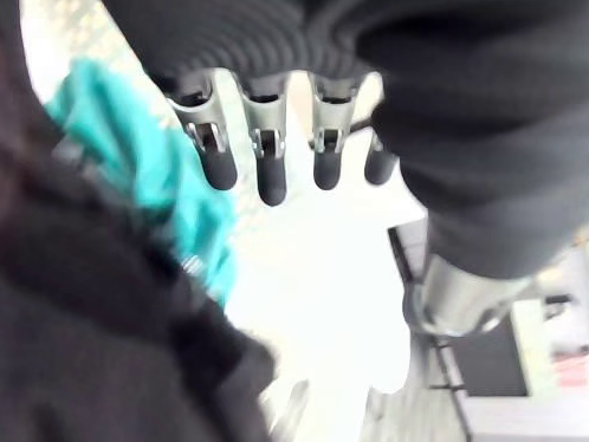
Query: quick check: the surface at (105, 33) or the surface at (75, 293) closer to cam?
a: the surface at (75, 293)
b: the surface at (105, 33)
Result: a
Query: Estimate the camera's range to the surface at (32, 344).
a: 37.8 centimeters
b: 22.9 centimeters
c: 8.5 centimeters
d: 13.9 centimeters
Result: c
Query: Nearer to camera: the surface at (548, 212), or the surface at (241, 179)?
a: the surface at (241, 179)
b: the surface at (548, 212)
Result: b
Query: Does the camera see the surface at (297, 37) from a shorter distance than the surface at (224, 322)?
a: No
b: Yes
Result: b
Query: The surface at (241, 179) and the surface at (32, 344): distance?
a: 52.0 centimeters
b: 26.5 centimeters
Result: b
